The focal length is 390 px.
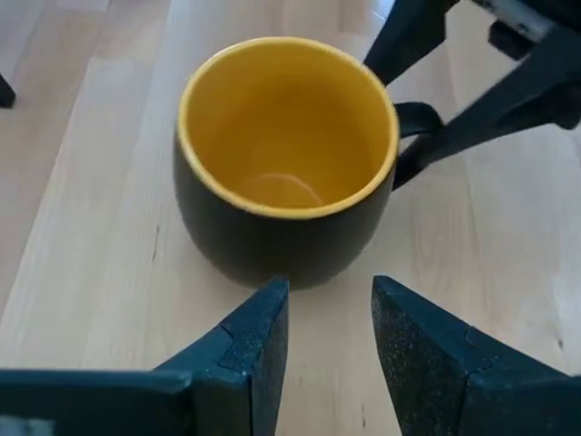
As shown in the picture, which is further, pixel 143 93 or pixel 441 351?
pixel 143 93

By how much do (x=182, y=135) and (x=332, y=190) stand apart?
0.09 metres

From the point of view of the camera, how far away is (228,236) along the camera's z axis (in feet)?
0.49

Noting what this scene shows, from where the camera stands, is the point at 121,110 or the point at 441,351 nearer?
the point at 441,351

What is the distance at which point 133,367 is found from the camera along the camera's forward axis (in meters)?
0.21

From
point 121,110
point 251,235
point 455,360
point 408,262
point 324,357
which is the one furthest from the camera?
point 121,110

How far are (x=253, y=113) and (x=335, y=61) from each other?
0.05 m

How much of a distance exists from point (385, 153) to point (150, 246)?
0.504 feet

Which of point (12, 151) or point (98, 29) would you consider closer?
point (12, 151)

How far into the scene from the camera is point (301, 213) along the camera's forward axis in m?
0.14

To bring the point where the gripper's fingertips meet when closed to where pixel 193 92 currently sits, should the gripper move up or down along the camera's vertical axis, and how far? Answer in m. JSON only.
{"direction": "up", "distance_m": 0.070}

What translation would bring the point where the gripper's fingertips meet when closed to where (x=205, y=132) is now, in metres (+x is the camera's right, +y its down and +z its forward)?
(-0.049, -0.058, 0.065)

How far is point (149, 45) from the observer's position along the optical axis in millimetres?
305

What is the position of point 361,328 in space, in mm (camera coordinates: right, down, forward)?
(42, 66, 230)

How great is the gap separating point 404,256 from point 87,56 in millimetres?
273

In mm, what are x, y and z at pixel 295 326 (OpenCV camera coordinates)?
(3, 63, 227)

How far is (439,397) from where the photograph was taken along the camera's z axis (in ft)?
0.22

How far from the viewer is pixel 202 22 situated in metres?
0.32

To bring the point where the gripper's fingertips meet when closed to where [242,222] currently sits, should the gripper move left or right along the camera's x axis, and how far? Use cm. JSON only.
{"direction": "left", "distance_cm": 2.8}

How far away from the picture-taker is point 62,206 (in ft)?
0.80

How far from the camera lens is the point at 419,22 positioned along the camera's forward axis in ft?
0.66

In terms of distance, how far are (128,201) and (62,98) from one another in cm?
9.8

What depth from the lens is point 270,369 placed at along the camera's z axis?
0.07 m

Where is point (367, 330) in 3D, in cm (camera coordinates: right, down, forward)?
(4.5, 6.6, 23.1)

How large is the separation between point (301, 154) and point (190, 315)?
0.364ft

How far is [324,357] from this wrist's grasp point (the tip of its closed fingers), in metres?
0.13

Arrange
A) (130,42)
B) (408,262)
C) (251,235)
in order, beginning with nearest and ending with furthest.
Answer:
(251,235) < (408,262) < (130,42)
